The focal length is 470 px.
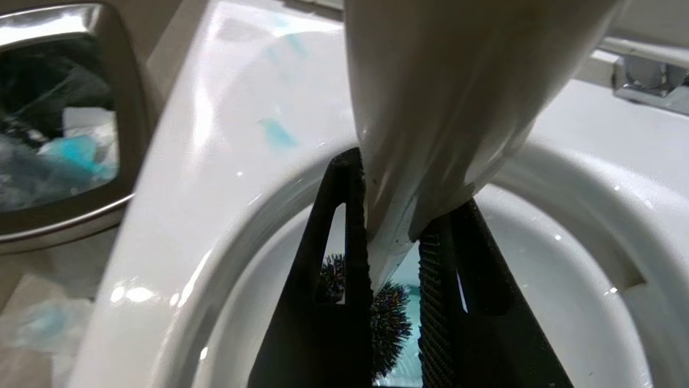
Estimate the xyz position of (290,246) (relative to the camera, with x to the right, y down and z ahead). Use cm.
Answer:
(-3.7, 3.6, 32.5)

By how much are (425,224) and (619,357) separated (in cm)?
28.6

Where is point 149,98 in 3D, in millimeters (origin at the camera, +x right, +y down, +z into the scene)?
(-176, -87, 422)

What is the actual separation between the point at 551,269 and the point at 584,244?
0.101 ft

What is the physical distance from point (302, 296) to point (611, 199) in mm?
252

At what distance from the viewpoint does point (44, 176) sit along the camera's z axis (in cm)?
42.8

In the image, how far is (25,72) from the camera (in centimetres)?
45.0

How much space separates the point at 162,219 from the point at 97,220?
163 millimetres

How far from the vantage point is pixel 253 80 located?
276mm

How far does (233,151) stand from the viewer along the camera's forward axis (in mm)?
260

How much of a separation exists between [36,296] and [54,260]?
0.258 m

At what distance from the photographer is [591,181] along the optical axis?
27.5cm

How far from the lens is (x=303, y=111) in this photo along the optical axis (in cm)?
27.0

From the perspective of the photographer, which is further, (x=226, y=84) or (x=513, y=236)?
(x=513, y=236)

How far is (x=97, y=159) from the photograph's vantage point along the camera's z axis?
1.551ft

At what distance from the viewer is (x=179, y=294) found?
0.760 feet

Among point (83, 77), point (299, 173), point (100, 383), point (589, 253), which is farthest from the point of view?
point (83, 77)

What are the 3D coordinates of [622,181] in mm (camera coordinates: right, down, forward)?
(161, -8, 270)

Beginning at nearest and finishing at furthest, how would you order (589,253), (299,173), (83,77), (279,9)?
(299,173) < (279,9) < (589,253) < (83,77)

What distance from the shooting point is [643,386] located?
297mm

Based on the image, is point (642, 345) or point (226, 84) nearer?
point (226, 84)

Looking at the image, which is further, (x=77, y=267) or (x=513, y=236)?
(x=77, y=267)

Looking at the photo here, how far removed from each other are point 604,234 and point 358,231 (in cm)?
26.3
